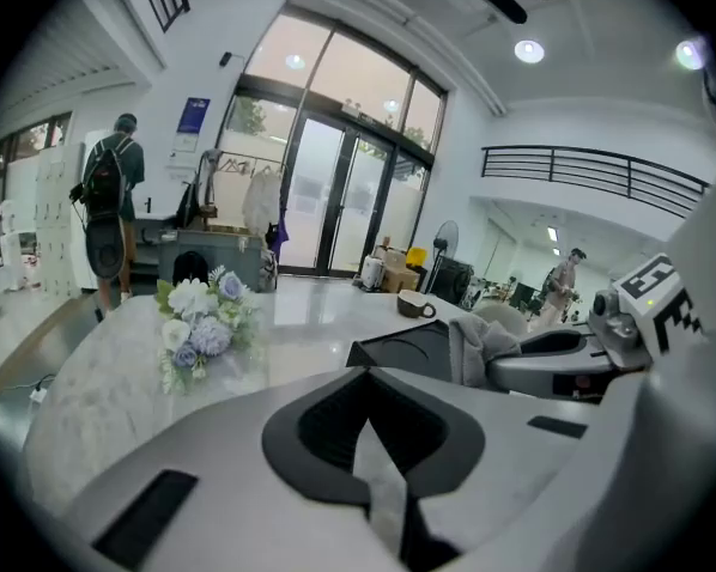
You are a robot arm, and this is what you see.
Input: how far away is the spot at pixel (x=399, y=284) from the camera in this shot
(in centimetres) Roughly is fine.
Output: 265cm.
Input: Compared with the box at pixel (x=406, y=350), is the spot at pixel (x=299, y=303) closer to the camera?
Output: No.
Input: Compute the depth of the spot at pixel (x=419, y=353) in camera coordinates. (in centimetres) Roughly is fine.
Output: 28cm.
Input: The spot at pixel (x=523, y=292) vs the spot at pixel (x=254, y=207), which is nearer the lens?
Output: The spot at pixel (x=254, y=207).
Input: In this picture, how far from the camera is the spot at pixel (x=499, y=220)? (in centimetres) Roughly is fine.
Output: 420cm.
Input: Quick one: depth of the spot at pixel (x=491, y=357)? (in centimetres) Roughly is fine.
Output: 14cm.
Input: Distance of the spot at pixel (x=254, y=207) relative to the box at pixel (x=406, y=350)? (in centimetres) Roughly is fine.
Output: 233cm.
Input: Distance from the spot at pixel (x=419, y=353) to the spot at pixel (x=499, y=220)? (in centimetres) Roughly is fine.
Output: 592cm.
